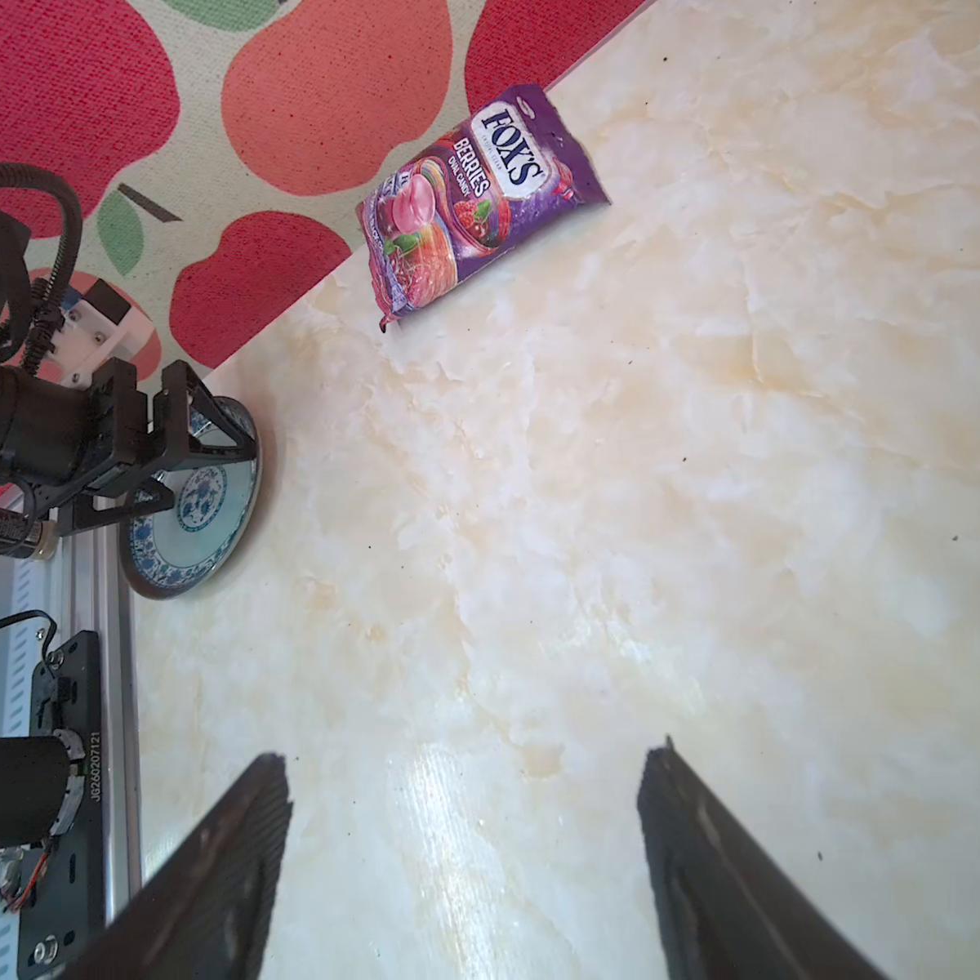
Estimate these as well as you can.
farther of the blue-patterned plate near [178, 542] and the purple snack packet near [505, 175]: blue-patterned plate
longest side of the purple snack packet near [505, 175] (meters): 0.157
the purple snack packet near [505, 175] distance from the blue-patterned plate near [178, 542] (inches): 13.5
